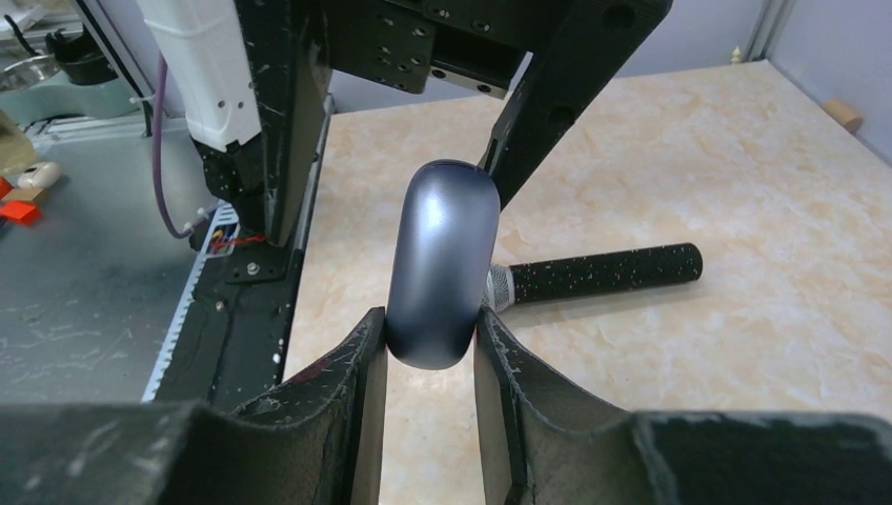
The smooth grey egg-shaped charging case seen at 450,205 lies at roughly 11.6 centimetres from the camera.
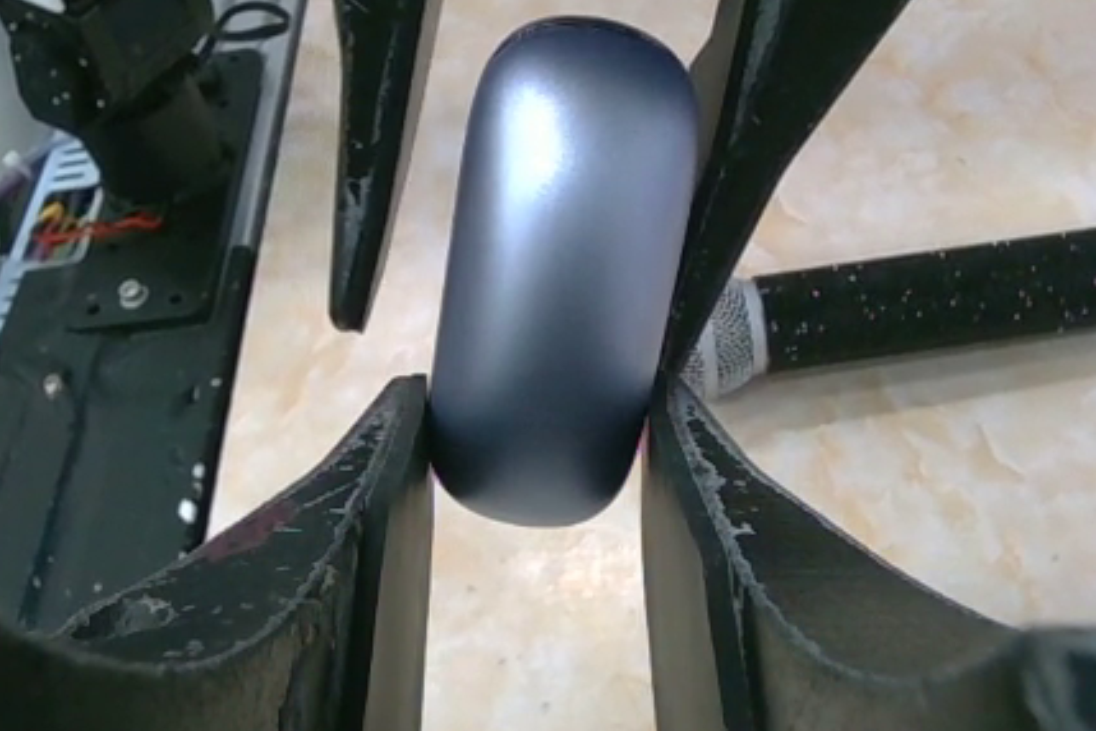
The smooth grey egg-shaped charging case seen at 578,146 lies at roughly 11.9 centimetres from the camera.
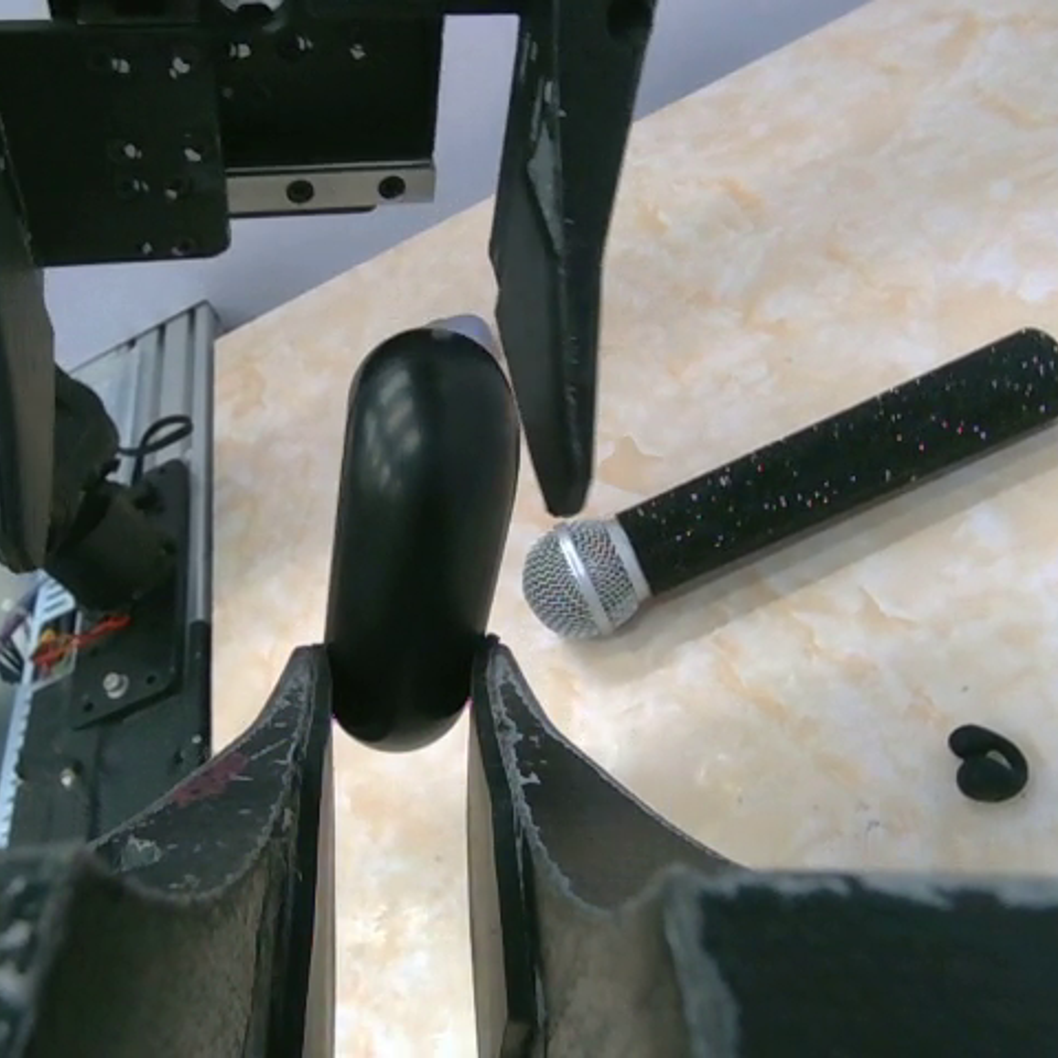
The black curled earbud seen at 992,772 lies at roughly 30.9 centimetres from the camera.
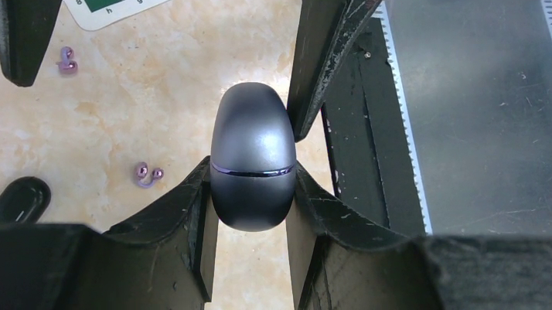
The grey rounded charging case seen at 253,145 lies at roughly 10.1 centimetres from the camera.
